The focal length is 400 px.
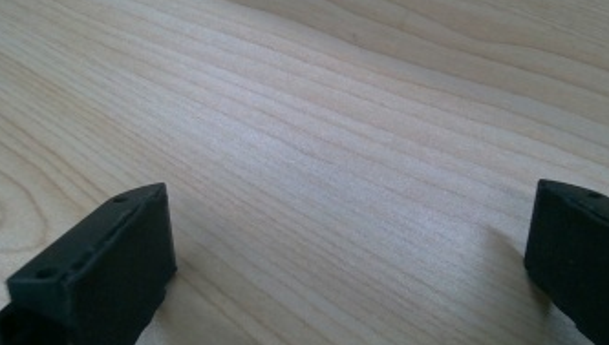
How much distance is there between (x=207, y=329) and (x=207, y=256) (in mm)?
18

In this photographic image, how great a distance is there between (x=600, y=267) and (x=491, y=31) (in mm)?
97

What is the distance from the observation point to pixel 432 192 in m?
0.111

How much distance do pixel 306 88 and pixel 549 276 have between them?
0.277 ft

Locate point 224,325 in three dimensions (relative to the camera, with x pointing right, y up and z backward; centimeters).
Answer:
(-1.9, -3.7, -9.7)

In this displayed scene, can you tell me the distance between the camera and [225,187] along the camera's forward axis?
0.113 m

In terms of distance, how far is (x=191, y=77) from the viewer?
5.15 inches

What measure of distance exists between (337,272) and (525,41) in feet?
0.340

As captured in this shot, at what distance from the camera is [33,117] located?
12.5 cm

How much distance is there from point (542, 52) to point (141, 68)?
5.32 inches

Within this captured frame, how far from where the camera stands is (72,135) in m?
0.122

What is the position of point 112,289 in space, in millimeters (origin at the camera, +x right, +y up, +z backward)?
(-31, -19, -65)

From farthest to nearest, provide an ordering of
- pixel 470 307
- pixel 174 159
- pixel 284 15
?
pixel 284 15 → pixel 174 159 → pixel 470 307

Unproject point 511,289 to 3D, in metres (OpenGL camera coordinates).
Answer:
(0.052, -0.030, -0.099)

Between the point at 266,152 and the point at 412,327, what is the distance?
62 millimetres

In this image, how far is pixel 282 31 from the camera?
139 millimetres

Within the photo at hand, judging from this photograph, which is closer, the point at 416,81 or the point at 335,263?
the point at 335,263

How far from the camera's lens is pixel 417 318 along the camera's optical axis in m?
0.097

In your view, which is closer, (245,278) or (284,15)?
(245,278)

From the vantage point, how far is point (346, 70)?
0.131 m

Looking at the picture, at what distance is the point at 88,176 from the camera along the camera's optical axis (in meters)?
0.116

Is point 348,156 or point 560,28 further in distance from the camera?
point 560,28

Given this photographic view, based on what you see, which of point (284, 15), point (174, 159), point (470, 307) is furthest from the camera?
point (284, 15)
